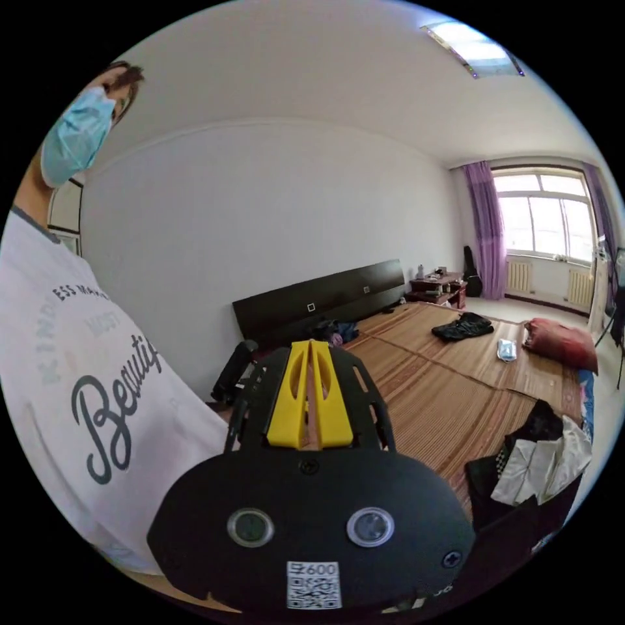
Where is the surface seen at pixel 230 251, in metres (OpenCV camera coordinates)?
(-0.600, -0.528, 1.279)

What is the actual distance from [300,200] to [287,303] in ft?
2.92

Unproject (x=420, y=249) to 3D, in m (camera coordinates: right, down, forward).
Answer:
(1.468, -0.941, 2.056)

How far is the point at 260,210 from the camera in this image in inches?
50.44

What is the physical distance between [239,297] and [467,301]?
3370 millimetres

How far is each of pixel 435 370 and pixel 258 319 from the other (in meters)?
1.25

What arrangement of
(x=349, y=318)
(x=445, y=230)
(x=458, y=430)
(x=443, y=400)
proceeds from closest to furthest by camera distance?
(x=458, y=430) → (x=443, y=400) → (x=349, y=318) → (x=445, y=230)

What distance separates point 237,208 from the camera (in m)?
1.22

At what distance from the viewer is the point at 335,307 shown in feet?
5.40

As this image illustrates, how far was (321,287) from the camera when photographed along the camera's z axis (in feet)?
5.21

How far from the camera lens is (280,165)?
4.033ft

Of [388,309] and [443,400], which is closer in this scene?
[443,400]

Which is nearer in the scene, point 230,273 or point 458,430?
point 458,430

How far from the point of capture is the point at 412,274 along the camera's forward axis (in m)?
2.08

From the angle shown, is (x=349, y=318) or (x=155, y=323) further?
(x=349, y=318)

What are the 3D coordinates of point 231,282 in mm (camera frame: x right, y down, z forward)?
(-603, -293, 1337)

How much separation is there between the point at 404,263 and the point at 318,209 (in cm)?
123.5

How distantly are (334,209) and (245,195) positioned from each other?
800 mm

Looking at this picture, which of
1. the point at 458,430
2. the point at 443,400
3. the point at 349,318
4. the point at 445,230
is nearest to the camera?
the point at 458,430

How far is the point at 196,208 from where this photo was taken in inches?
43.05

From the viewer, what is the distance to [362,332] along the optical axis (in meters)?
1.45

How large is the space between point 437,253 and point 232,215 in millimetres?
2729

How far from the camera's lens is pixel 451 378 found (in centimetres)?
71.2
